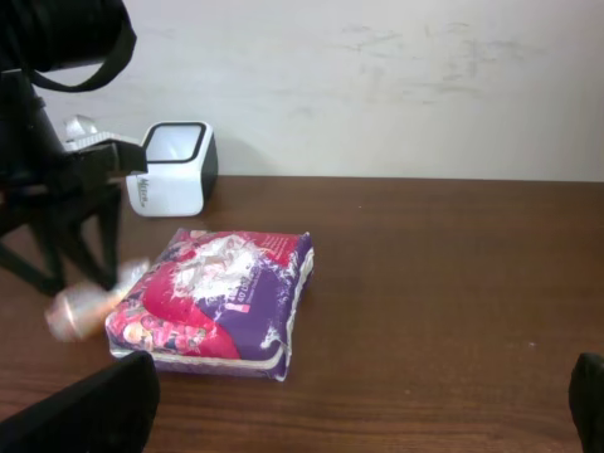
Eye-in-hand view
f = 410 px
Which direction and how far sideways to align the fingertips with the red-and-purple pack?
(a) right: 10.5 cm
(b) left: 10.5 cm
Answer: (b)
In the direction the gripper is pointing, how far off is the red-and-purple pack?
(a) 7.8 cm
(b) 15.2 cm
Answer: (b)
